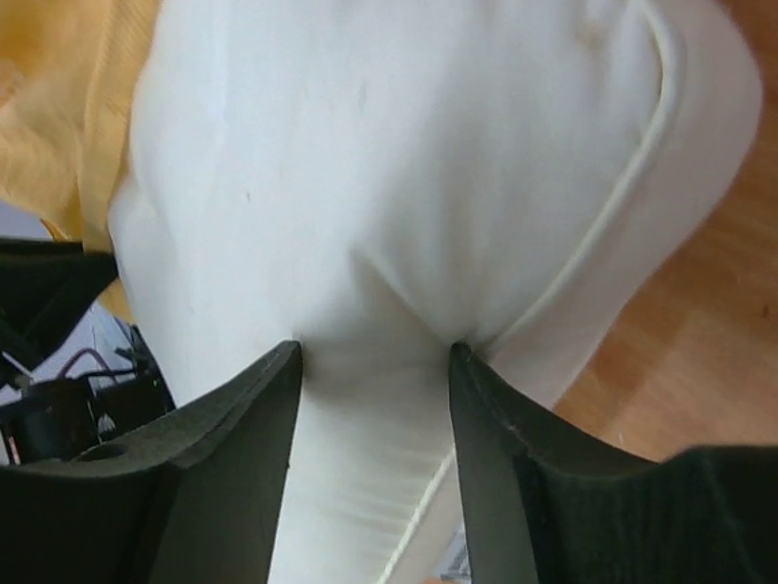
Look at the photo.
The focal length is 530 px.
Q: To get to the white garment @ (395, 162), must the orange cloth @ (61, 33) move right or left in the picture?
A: right
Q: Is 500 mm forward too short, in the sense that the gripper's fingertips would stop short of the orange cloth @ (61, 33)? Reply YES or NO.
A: NO
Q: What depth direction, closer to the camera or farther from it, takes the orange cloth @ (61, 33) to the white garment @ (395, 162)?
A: closer
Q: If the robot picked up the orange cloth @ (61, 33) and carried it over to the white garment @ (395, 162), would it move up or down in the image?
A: down
